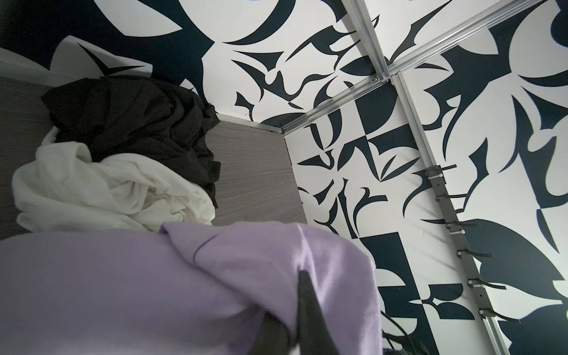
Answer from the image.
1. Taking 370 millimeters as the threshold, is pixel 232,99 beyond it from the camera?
Yes
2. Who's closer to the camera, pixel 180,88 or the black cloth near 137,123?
The black cloth near 137,123
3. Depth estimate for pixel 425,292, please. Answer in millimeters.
640 millimeters
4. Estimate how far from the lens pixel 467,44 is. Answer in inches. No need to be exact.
22 inches
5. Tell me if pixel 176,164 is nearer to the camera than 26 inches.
Yes
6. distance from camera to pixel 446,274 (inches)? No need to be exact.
24 inches
